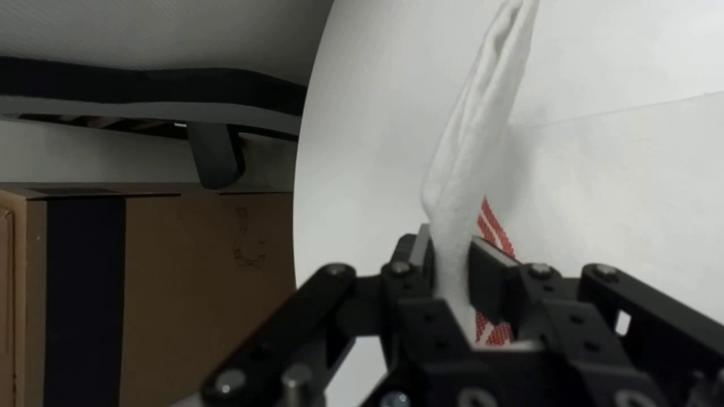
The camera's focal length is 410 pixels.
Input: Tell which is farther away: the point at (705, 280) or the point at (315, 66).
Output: The point at (315, 66)
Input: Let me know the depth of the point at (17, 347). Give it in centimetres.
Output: 76.2 centimeters
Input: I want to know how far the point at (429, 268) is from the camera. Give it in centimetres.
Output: 14.0 centimeters
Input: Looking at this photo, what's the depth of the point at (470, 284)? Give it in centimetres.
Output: 15.4 centimeters
